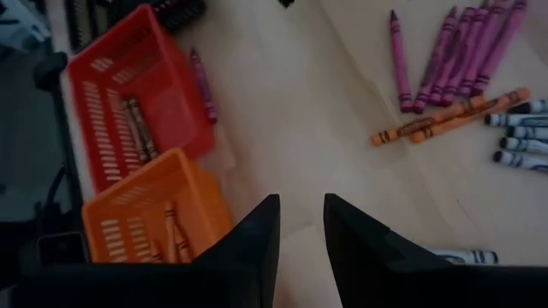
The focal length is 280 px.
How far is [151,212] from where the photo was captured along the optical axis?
282 mm

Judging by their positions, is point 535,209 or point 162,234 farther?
point 162,234

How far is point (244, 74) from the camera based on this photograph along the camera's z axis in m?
0.282

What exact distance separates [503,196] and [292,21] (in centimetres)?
23.1

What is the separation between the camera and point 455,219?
0.204 metres

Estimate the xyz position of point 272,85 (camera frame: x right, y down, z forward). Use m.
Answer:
(-0.002, -0.067, 0.269)

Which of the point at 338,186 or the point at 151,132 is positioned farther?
the point at 151,132

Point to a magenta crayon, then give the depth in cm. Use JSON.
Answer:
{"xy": [201, 84], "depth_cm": 28.9}

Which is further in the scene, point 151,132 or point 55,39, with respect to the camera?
point 55,39

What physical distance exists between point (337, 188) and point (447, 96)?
0.363ft

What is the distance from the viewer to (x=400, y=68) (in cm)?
22.8

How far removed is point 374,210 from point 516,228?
0.307ft

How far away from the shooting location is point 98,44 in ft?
0.901

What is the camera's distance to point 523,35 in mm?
209

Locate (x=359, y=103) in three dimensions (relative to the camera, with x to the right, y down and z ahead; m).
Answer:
(0.072, -0.045, 0.240)

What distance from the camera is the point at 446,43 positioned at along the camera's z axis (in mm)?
220

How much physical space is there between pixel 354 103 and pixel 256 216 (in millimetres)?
186

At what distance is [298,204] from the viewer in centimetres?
24.3
